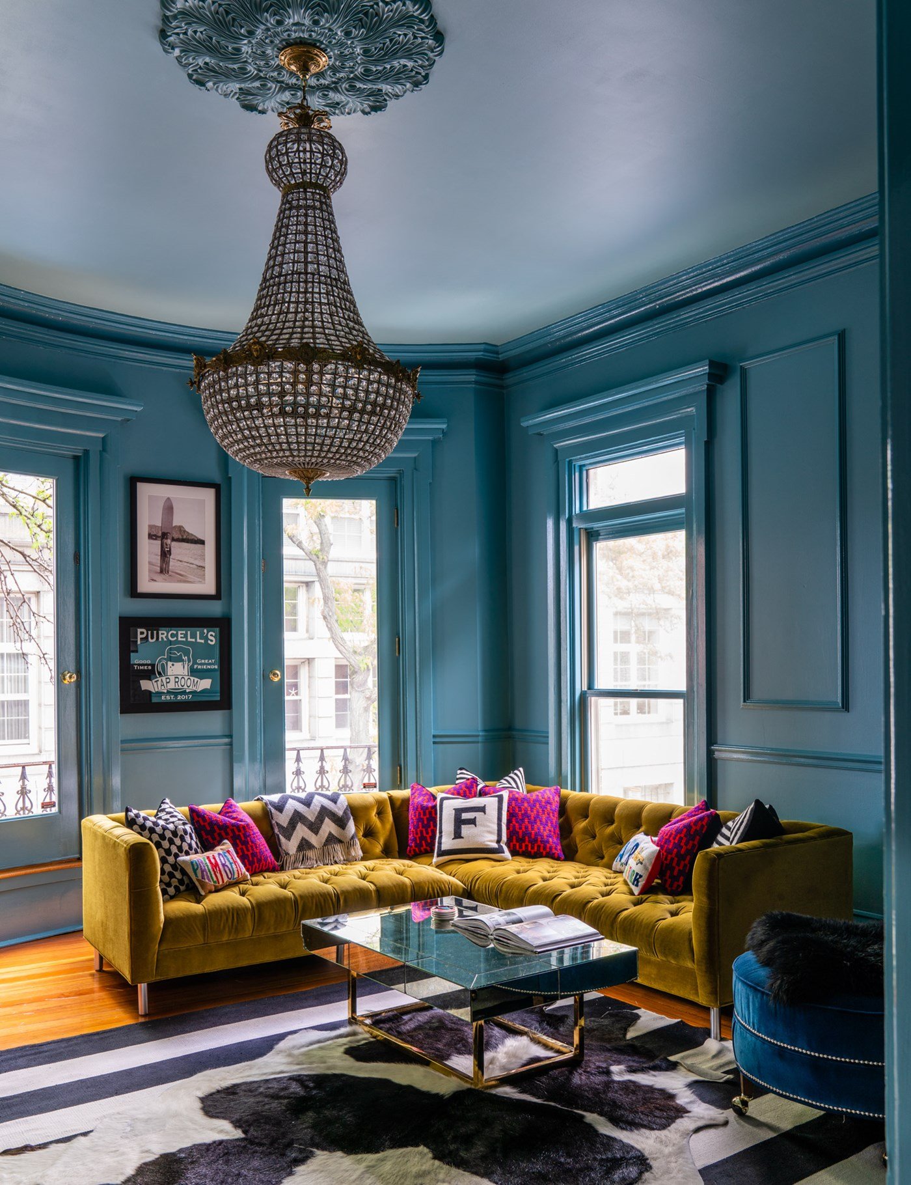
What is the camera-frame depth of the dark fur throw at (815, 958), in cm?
273.8
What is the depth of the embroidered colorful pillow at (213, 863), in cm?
428.1
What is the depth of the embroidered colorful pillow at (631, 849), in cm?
437.5
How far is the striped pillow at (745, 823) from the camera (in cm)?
390.0
